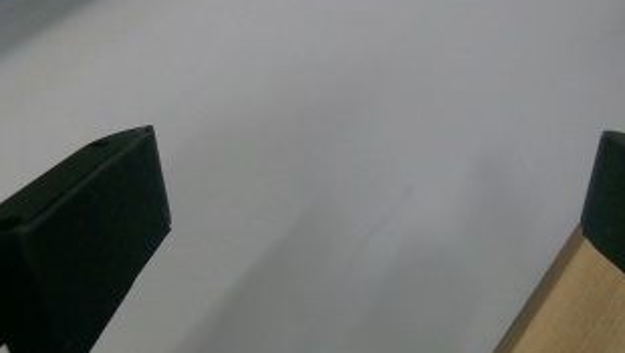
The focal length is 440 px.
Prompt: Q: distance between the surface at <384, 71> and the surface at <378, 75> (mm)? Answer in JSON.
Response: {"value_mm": 3}

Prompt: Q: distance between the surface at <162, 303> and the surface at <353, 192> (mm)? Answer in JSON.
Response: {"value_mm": 65}

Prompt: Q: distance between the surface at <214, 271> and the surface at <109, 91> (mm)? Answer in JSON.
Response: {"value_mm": 87}

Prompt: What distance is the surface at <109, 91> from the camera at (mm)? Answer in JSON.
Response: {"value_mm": 172}

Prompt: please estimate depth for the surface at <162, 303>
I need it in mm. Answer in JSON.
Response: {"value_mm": 129}

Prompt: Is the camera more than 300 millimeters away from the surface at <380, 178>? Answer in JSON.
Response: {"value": false}

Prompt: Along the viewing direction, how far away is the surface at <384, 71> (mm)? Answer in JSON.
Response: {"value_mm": 163}

